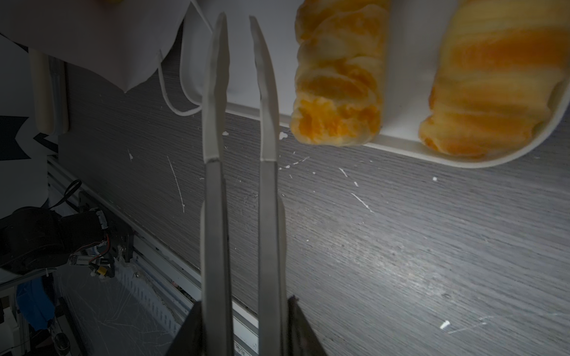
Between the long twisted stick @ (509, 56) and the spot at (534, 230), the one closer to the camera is the long twisted stick @ (509, 56).
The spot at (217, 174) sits 88 mm from the camera.
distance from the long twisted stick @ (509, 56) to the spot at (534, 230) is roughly 98 mm
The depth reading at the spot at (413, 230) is 202 mm.
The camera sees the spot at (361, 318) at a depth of 228 mm.
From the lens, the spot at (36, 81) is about 414 mm away.
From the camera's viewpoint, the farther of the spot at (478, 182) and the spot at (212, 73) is the spot at (478, 182).
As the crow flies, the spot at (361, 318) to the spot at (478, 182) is 133 mm.
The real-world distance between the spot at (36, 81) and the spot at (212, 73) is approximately 579 mm.
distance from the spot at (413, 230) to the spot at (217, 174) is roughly 168 mm
